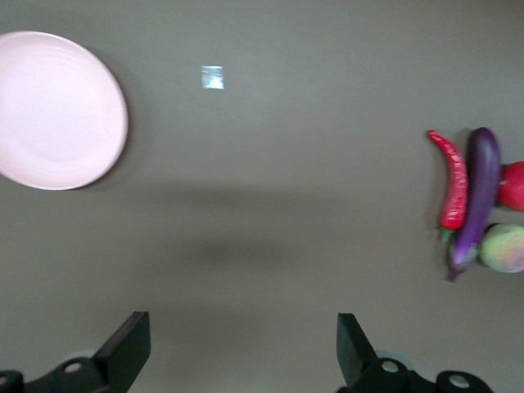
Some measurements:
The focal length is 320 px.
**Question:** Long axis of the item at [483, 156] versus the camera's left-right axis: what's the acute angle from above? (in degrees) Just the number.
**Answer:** 86

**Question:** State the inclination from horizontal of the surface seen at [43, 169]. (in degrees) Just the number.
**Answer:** 22

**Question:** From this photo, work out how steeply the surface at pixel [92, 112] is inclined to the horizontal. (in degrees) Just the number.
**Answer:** 1

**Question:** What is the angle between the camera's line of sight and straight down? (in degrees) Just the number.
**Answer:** 12

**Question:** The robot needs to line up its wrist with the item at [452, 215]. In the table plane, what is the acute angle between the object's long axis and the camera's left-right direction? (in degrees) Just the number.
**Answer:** 77

